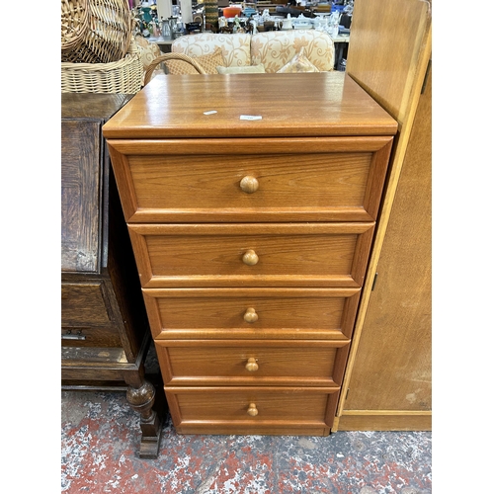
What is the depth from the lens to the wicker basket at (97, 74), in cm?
106.6
